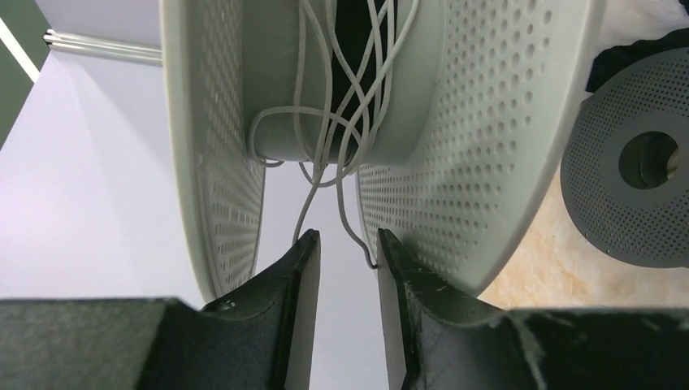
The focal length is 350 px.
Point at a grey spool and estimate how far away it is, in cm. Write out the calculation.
Pixel: (625, 202)
Endpoints: (624, 70), (624, 262)
Apparent size = 262 - 70 = 192 px
Physical size ≈ 19.3 cm
Distance = focal length · physical size / apparent size = 350 · 19.3 / 192 = 35.2 cm
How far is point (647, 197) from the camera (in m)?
0.324
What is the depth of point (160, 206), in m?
0.697
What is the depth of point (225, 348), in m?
0.037
